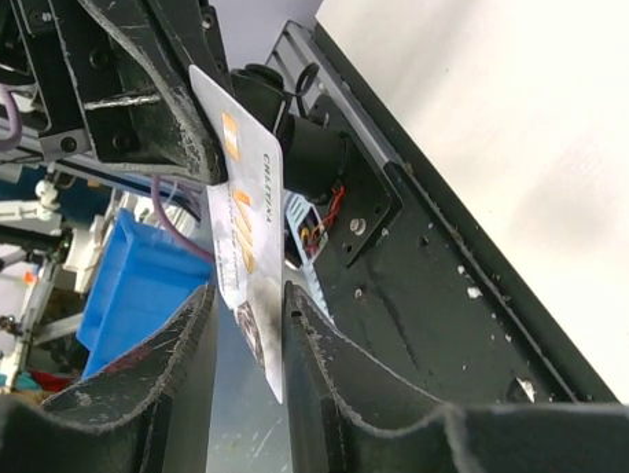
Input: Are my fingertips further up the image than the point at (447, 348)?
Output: Yes.
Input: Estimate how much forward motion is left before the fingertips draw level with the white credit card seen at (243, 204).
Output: 1.6 cm.
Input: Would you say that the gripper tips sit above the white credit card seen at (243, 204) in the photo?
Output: No.
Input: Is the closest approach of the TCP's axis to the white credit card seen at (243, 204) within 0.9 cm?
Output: no
